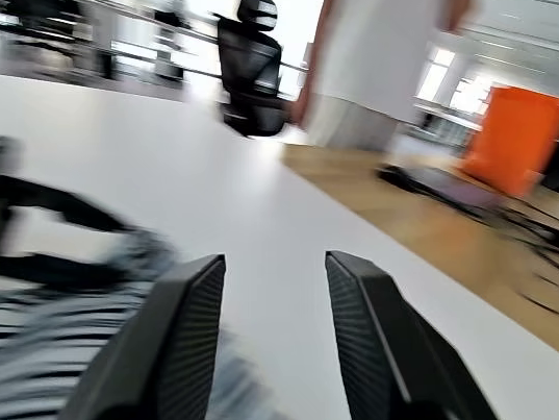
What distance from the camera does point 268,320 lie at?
238 mm

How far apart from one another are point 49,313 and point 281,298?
159 mm

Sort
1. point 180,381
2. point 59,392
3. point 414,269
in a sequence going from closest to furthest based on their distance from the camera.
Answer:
point 180,381
point 59,392
point 414,269

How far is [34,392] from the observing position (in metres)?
0.16

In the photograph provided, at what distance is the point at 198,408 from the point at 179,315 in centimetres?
2.4

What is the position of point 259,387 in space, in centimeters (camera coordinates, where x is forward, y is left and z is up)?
(19.1, 1.2, -10.9)

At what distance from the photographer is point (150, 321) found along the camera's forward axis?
0.211ft

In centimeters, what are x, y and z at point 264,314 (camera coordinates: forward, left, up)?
(24.2, 1.1, -8.1)

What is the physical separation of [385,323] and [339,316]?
0.077 ft

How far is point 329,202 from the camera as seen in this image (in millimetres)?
463

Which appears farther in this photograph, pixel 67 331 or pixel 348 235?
pixel 348 235

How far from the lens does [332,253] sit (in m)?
0.10

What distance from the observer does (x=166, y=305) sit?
68mm

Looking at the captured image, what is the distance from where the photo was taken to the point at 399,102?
85.2 cm

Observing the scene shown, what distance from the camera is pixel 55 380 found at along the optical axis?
16.4 cm

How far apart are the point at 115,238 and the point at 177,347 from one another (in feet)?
0.79

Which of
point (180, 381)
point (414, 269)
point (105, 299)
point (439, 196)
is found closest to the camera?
point (180, 381)

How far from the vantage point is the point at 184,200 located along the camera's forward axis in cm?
35.6

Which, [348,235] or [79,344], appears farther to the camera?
[348,235]

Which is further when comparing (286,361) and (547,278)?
(547,278)

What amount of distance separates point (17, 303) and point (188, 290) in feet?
0.63

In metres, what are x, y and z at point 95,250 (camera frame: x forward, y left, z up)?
(0.253, 0.145, -0.032)

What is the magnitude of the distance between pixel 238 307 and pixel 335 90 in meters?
0.75
